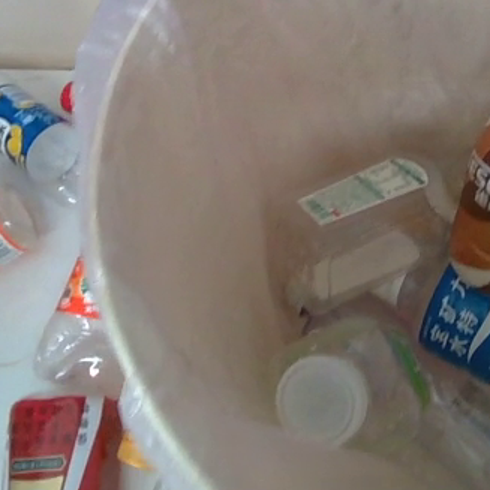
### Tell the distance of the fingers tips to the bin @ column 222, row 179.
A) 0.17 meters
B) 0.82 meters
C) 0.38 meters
A) 0.17 meters

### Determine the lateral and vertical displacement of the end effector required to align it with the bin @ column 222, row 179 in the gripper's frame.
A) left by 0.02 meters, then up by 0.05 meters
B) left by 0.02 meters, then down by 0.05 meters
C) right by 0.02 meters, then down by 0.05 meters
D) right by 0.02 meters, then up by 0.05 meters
B) left by 0.02 meters, then down by 0.05 meters

